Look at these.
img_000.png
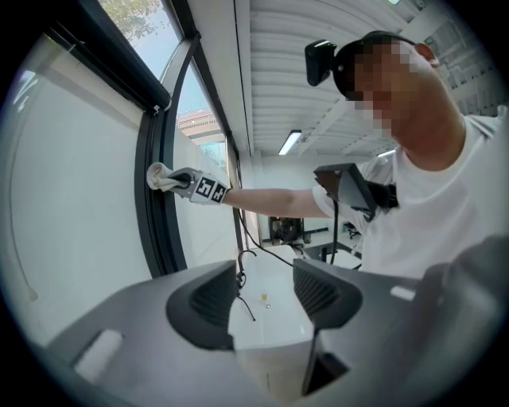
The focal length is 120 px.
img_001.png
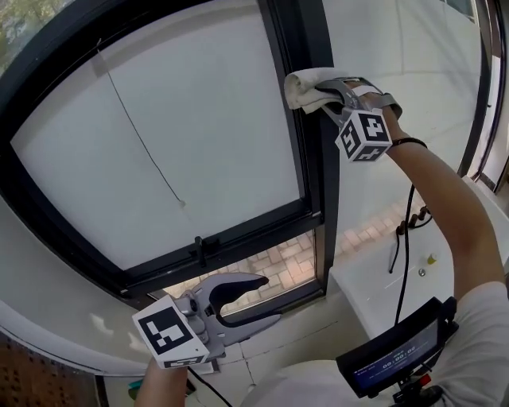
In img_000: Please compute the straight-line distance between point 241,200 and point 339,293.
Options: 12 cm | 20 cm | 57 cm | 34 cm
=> 34 cm
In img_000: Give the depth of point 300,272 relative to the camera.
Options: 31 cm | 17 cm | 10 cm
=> 10 cm
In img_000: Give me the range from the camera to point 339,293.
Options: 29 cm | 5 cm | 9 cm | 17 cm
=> 5 cm
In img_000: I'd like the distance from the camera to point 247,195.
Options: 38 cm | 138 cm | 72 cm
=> 38 cm
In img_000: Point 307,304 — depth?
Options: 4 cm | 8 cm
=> 8 cm
